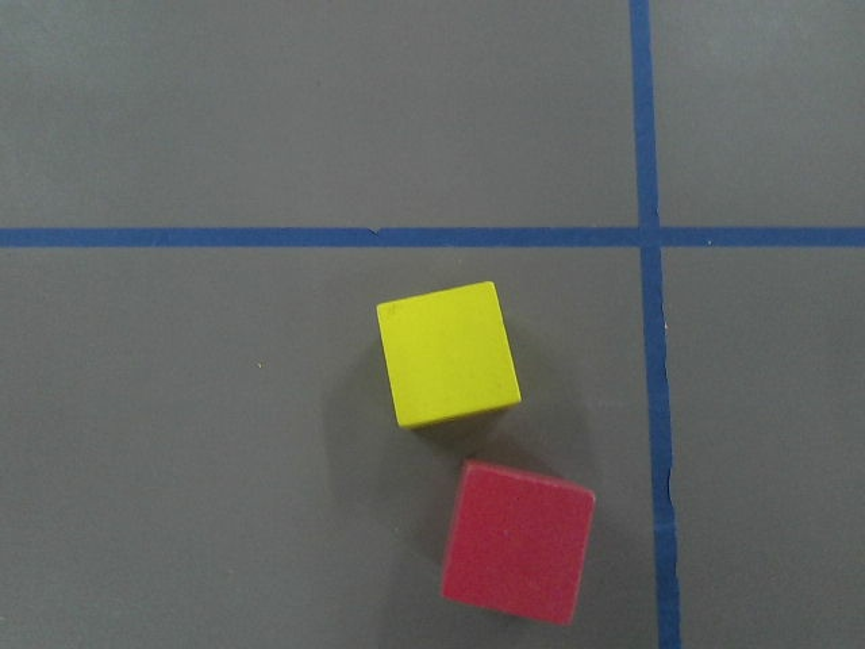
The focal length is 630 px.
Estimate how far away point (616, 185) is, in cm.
30.9
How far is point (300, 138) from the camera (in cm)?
31.6
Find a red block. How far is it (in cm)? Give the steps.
Position in the image: (521, 523)
Edges: (503, 612), (533, 473)
Span in pixels = sqrt((533 - 503)^2 + (612 - 473)^2) = 142 px
True span: about 5.3 cm
Depth = focal length * true span / span in pixels = 630 * 5.3 / 142 = 23.5 cm
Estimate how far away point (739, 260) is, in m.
0.302
